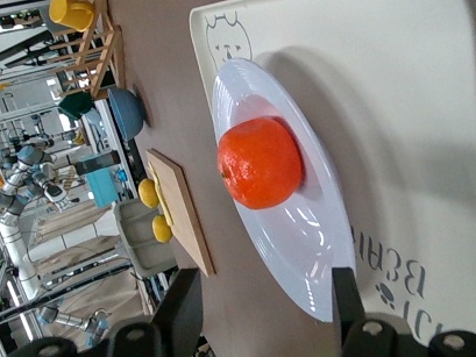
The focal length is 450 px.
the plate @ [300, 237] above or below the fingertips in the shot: Above.
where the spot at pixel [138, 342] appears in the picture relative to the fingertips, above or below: Below.
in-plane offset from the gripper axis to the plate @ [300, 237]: 2 cm to the right; 8 cm down.
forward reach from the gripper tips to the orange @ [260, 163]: 18 cm.
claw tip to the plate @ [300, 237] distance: 27 cm.
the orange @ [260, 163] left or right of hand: Left.
